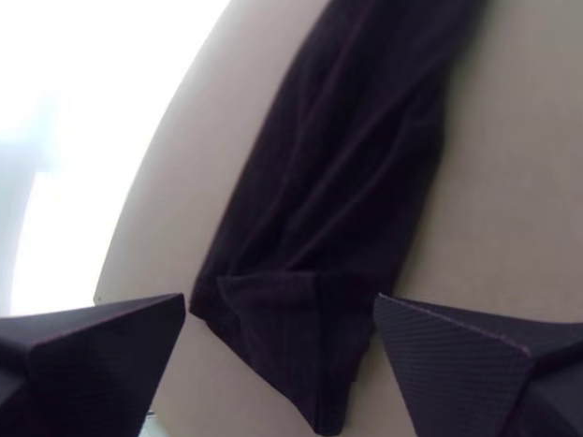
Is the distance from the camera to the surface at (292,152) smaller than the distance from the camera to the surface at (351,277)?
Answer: No.
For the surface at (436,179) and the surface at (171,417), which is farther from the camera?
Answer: The surface at (171,417).
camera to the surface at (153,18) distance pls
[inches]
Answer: Approx. 18.1 inches.
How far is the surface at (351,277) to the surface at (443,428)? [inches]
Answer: Approx. 6.4 inches.
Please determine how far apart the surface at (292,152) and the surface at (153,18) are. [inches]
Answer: Approx. 16.8 inches.
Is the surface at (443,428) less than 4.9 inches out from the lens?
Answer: Yes.
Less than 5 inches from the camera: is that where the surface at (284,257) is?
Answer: No.
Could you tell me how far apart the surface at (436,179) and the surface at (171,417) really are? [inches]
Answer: Approx. 15.0 inches.
